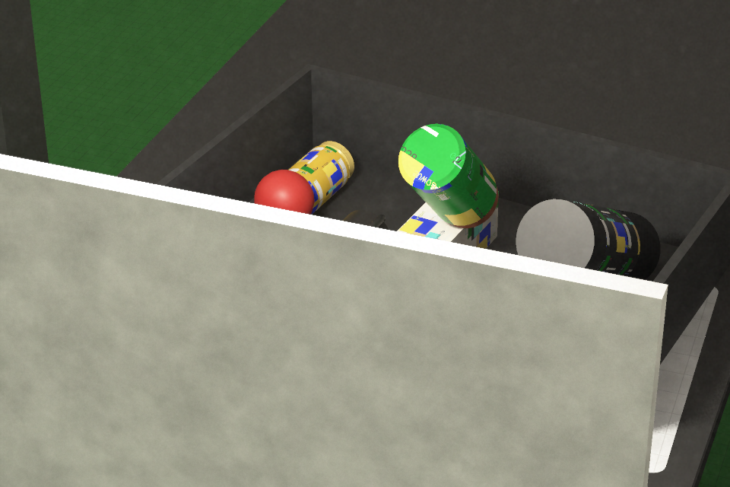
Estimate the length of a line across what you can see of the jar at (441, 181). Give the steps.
Physical size ≈ 7.8 cm
Edge pixels: (422, 198), (476, 154)
Apparent size = √((476 - 422)² + (198 - 154)²) = 70 px
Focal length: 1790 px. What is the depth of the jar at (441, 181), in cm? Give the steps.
Distance from the camera = focal length × physical size / apparent size = 1790 × 7.8 / 70 = 199.5 cm
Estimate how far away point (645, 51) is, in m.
2.658
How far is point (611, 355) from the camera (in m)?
1.324
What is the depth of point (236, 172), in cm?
224.7
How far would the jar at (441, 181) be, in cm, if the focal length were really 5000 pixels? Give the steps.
Distance from the camera = focal length × physical size / apparent size = 5000 × 7.8 / 70 = 557.1 cm
